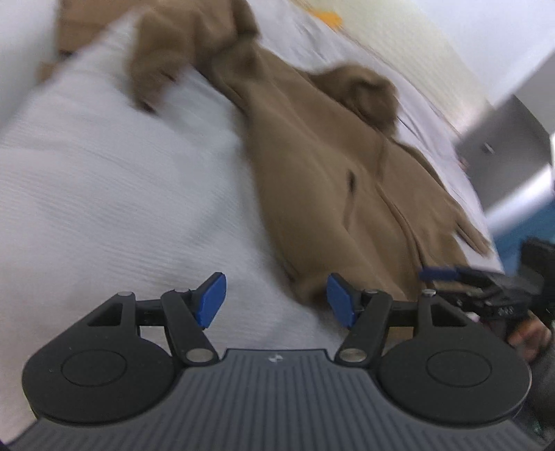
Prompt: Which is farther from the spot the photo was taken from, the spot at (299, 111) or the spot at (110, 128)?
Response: The spot at (299, 111).

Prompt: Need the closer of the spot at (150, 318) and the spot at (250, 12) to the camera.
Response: The spot at (150, 318).

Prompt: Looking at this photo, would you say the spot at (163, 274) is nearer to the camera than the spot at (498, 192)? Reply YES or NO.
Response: YES.

